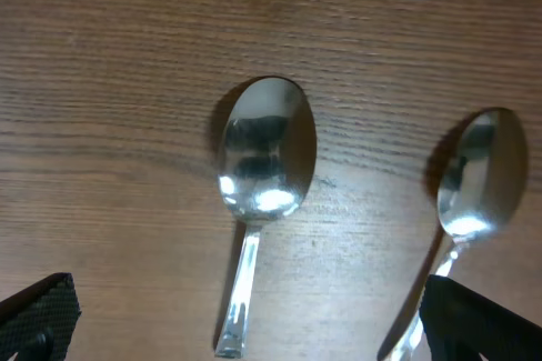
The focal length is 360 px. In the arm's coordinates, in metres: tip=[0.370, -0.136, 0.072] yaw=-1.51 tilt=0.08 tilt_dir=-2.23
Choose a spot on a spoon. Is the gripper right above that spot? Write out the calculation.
Spoon: pixel (267, 149)
Spot straight below the gripper: (236, 162)
Error right in the picture ≈ 0.013 m
Error up in the picture ≈ 0.005 m
Picture right, in the arm's axes = (cos(yaw), sin(yaw)) = (cos(-1.51), sin(-1.51)) = (0.061, -0.998)
Picture up, in the arm's axes = (-sin(yaw), cos(yaw)) = (0.998, 0.061)
Move = error right · picture right + error up · picture up = 0.013 · (0.061, -0.998) + 0.005 · (0.998, 0.061) = (0.006, -0.013) m
Target = tip + move = (0.370, -0.136) + (0.006, -0.013) = (0.376, -0.149) m
Distance to move = √(0.006² + (-0.013)²) = 0.014 m
Lined up (within 0.02 m)? 0.014 < 0.02, so yes
